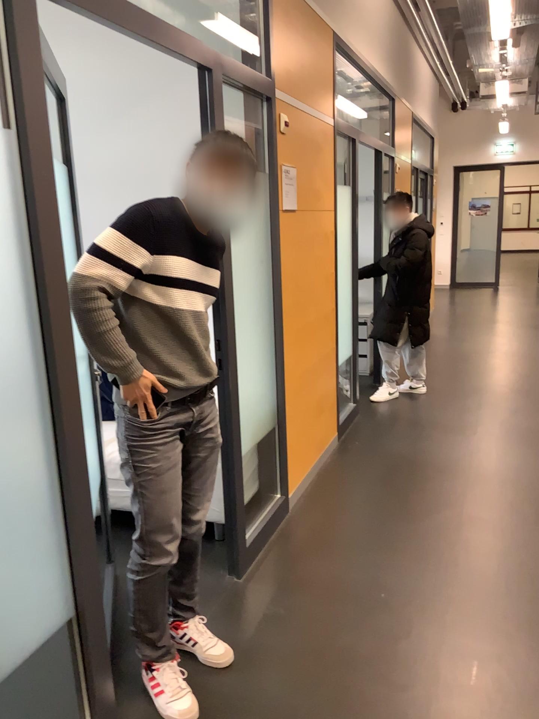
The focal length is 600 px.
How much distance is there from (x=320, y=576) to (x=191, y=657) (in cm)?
71

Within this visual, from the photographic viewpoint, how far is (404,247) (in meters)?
4.82

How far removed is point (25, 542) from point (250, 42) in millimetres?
2777

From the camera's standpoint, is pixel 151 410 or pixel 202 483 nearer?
pixel 151 410

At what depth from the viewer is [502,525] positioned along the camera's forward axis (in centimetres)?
294

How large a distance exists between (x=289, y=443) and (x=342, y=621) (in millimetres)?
1135

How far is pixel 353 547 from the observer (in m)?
2.81

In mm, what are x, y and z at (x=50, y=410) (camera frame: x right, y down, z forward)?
(-540, 145, 1482)

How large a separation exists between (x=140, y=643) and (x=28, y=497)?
2.76 ft

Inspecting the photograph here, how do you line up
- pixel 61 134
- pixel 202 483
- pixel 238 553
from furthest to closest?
1. pixel 238 553
2. pixel 202 483
3. pixel 61 134

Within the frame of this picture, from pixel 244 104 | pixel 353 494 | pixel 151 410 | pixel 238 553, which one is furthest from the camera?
pixel 353 494

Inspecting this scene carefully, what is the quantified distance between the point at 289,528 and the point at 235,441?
0.79 meters

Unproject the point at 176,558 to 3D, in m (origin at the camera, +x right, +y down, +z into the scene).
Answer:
(-0.32, 0.72, 2.07)

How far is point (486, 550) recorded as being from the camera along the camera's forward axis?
2736mm

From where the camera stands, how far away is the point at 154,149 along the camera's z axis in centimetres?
356

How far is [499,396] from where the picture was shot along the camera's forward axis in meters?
4.95

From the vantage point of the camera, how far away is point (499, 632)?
2.20 m

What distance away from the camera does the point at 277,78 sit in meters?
2.84

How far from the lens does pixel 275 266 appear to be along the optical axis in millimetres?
2910

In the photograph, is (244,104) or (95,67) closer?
(244,104)

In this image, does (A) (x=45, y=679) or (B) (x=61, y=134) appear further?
(A) (x=45, y=679)

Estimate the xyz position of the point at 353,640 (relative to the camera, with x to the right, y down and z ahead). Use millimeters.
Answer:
(314, 1060, 2193)

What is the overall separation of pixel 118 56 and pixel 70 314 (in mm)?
2520
